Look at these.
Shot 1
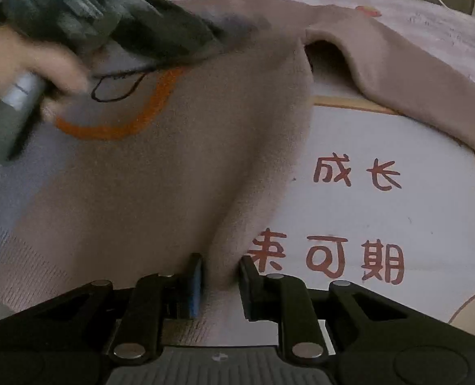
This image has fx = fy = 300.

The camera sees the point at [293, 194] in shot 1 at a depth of 0.195 m.
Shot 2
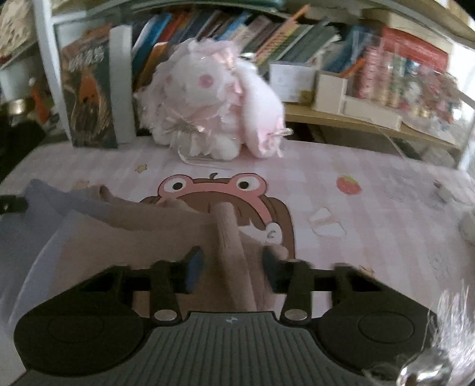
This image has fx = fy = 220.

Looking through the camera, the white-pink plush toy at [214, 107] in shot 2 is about 0.270 m away.
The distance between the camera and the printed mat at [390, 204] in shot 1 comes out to 0.183 m.
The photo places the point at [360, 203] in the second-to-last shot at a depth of 0.187 m.
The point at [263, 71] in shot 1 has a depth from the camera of 0.210 m.
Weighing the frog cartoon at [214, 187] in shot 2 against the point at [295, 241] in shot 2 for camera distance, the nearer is the point at [295, 241] in shot 2.
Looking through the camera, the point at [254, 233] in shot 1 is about 0.152 m away.
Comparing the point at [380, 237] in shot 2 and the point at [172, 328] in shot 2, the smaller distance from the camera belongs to the point at [172, 328] in shot 2.
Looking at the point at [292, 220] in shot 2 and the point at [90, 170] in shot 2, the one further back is the point at [90, 170] in shot 2.
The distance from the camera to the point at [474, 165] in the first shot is 0.191 m.
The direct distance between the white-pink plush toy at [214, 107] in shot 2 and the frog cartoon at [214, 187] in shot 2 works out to 0.105 m.
